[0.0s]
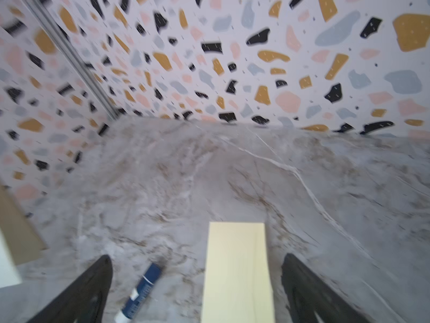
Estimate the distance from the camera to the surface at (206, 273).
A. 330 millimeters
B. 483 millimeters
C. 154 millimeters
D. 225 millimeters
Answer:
A.
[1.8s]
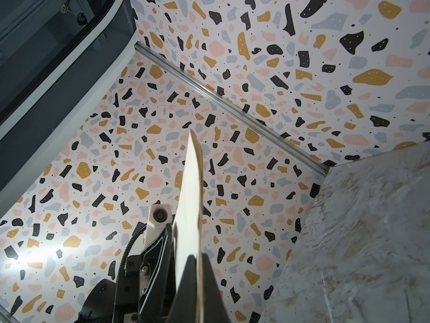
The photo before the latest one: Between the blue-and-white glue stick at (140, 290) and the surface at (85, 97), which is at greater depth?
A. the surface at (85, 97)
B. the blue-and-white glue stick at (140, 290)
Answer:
A.
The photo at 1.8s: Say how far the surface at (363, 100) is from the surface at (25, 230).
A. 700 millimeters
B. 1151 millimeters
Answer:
B.
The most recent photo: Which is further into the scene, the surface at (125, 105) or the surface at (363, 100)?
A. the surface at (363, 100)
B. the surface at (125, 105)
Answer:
B.
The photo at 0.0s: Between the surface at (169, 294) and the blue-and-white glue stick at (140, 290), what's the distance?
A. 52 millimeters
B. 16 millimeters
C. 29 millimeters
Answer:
A.
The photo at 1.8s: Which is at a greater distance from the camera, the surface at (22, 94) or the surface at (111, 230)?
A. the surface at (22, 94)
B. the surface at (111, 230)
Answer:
A.
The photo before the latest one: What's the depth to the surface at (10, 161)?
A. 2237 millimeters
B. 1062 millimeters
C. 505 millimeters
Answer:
C.
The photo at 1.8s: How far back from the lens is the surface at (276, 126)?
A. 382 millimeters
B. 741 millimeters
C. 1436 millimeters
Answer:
B.
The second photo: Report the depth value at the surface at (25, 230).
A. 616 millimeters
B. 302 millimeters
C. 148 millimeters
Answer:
A.
